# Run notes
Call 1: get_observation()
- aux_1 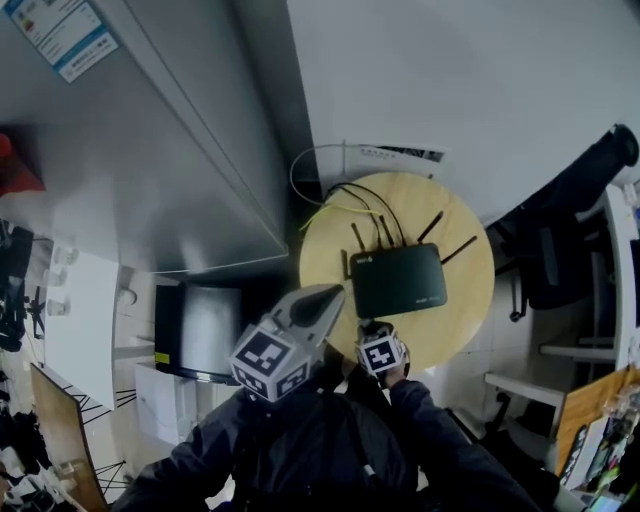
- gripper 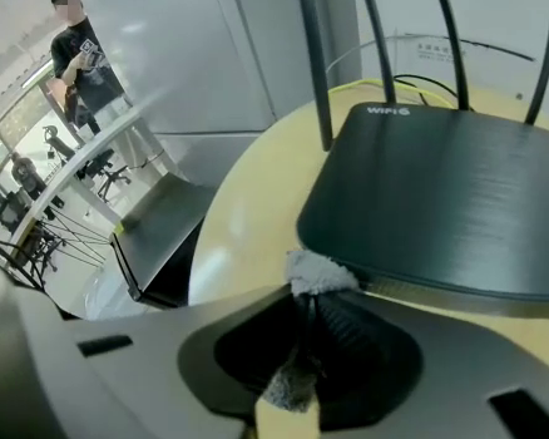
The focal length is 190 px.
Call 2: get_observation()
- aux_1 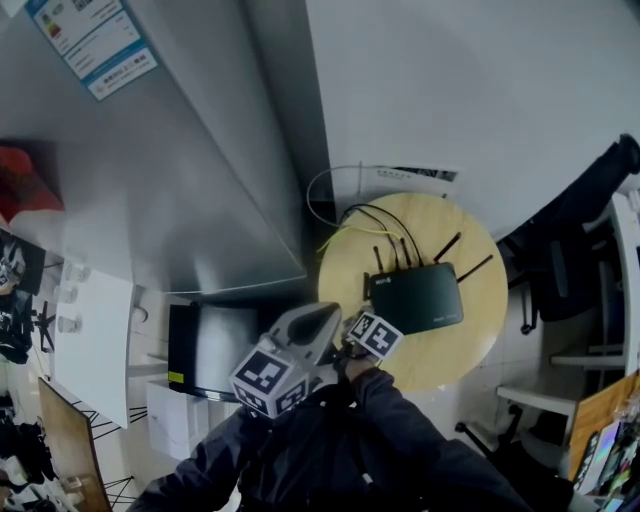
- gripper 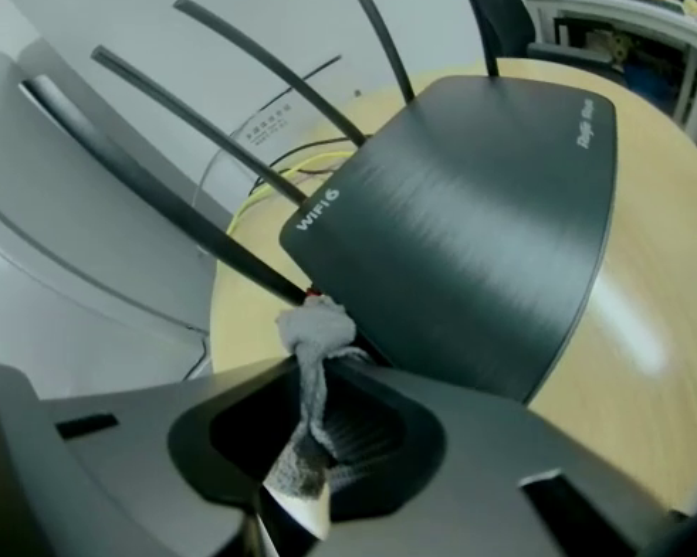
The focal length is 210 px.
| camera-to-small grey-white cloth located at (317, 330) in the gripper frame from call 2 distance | 11.1 centimetres |
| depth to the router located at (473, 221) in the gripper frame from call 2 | 11.0 centimetres |
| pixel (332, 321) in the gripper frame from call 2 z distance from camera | 11.4 centimetres |
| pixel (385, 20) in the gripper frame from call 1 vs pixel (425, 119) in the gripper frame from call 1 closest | Pixel (425, 119) in the gripper frame from call 1 |
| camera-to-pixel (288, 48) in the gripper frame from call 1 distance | 30.1 centimetres |
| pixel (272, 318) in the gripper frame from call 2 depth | 19.6 centimetres |
